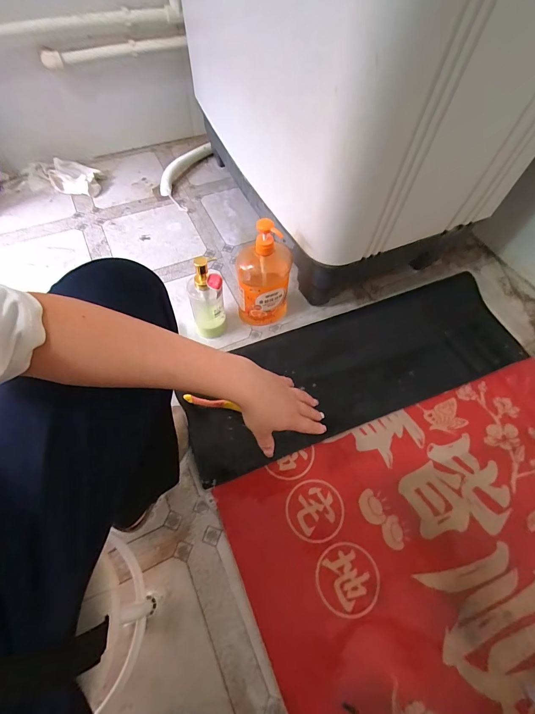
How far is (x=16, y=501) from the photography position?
1.060 feet

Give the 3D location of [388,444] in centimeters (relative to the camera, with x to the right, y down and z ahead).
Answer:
(24.7, 17.9, 68.5)

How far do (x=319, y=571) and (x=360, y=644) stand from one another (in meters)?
0.112

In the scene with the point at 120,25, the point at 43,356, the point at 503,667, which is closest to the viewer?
the point at 43,356

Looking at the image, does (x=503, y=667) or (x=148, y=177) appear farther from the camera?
(x=148, y=177)

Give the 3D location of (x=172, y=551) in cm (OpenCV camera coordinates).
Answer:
(-16.6, 33.8, 58.4)

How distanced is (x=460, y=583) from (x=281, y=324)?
61.7cm

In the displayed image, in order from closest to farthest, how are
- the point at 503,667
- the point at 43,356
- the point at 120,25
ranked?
the point at 43,356
the point at 503,667
the point at 120,25

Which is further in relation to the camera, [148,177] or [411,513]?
[148,177]

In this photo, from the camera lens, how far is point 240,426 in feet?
2.318

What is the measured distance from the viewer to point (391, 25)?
0.568 m

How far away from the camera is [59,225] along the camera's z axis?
0.972m

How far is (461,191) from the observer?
64.8 cm

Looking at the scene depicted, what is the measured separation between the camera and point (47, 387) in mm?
394

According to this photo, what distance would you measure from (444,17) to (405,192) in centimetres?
24.3

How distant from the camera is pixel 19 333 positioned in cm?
26.0

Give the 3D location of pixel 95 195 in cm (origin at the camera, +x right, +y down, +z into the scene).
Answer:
(-53.1, -50.1, 103.6)

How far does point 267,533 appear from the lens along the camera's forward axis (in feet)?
2.021

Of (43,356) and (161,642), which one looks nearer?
(43,356)

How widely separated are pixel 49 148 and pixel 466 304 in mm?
1343

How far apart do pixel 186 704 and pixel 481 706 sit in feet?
1.419

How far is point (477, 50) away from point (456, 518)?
0.721 m

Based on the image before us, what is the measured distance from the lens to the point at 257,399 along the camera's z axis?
344 millimetres
